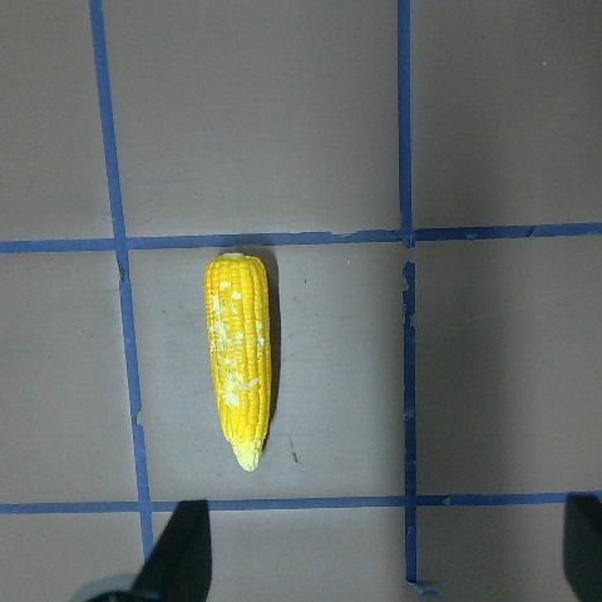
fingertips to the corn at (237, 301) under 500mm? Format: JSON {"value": true}
